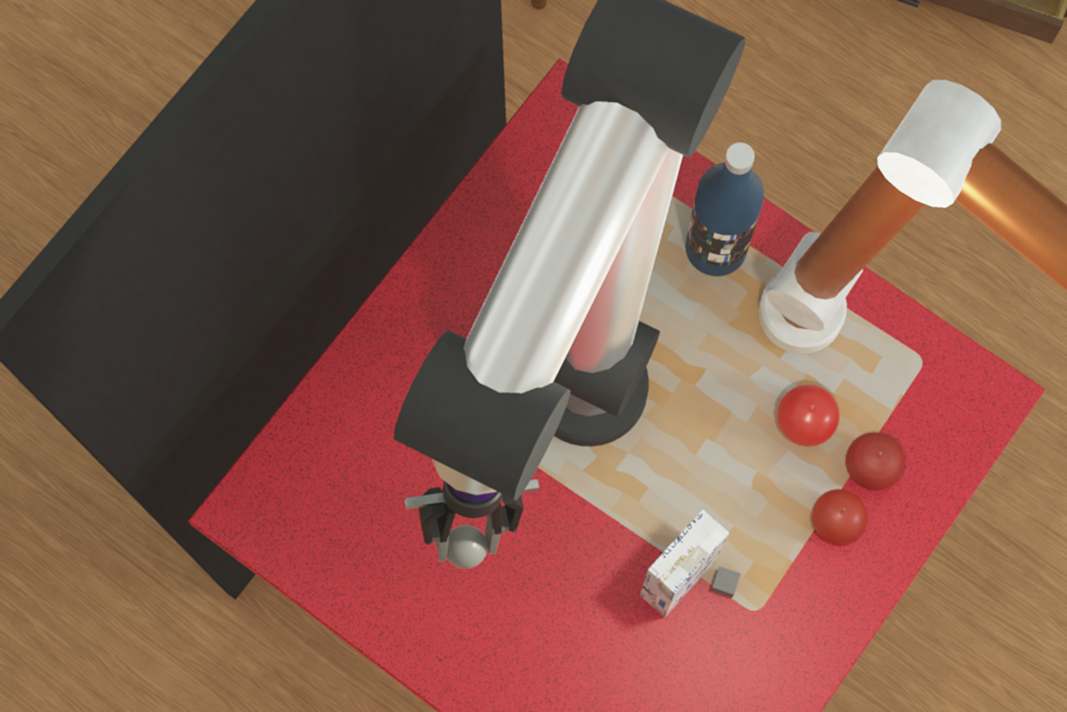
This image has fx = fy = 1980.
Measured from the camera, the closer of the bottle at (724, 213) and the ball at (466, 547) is the ball.
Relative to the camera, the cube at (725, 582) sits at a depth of 2.27 m.
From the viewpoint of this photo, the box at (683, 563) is 2.13 m away.
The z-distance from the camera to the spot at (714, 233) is 2.26 m.
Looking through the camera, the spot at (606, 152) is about 1.62 m away.
